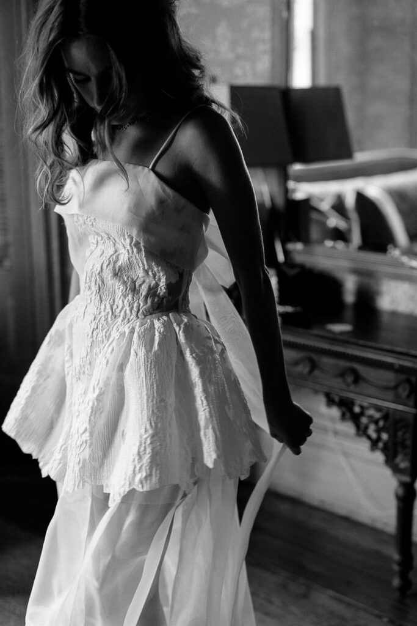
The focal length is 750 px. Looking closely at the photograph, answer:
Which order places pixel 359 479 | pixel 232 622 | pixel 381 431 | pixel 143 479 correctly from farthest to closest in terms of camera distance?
1. pixel 359 479
2. pixel 381 431
3. pixel 232 622
4. pixel 143 479

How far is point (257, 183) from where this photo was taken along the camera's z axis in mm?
2662

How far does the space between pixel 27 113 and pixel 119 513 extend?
74 cm

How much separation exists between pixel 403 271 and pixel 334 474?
771mm

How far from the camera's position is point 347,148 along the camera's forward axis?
2479 mm

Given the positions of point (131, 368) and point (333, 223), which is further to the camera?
point (333, 223)

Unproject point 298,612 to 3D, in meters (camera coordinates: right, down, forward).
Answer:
(0.24, 0.81, 2.04)

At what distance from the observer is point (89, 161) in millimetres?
1355

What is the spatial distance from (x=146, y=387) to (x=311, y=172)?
160cm

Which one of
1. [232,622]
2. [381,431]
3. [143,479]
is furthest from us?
[381,431]

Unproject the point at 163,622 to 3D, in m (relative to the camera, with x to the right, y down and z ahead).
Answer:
(-0.08, 0.56, 1.37)

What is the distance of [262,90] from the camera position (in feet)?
7.52

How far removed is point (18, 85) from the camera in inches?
92.5

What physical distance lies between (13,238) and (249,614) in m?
1.64

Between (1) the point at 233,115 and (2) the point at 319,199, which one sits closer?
(1) the point at 233,115

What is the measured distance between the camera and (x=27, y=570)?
88.0 inches

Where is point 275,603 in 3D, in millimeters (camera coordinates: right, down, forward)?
(186, 801, 2082)

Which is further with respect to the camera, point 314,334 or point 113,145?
point 314,334

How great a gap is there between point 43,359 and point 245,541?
52 cm

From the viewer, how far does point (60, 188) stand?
4.75 ft

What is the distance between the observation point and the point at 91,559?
1269mm

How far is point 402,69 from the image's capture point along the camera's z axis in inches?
91.7

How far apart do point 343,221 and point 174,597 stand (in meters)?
1.55
